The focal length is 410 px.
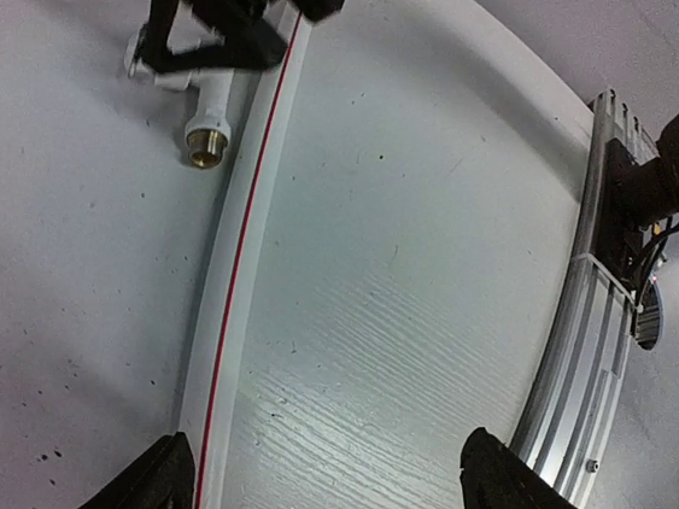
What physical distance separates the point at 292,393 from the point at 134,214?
13.8 centimetres

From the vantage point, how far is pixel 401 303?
0.264 metres

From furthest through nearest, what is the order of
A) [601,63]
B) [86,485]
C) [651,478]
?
1. [601,63]
2. [651,478]
3. [86,485]

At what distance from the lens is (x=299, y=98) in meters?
0.289

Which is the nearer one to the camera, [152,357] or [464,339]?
[152,357]

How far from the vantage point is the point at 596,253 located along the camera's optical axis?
33.2cm

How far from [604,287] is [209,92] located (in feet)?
1.225

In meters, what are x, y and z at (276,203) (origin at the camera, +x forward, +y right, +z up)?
(0.255, -0.039, 0.032)

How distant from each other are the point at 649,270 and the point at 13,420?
0.530 metres

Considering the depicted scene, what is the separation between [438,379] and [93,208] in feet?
0.789

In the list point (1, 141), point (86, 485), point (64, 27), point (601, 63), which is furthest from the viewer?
point (601, 63)

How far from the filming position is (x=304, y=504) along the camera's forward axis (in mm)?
202

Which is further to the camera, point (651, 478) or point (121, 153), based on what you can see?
point (651, 478)

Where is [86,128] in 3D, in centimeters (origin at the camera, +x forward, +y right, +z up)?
(22.3, -16.4, 8.1)

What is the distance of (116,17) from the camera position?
0.256 metres

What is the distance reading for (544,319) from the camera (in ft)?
1.014

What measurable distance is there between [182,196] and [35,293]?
10.6 centimetres

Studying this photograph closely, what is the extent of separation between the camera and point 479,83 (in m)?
0.379

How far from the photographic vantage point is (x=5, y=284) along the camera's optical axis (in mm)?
178

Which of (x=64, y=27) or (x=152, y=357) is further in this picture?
(x=64, y=27)

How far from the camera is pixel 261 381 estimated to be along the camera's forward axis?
21.7 centimetres

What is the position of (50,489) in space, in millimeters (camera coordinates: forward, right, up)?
(155, -152, -125)

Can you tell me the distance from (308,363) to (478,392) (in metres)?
0.124
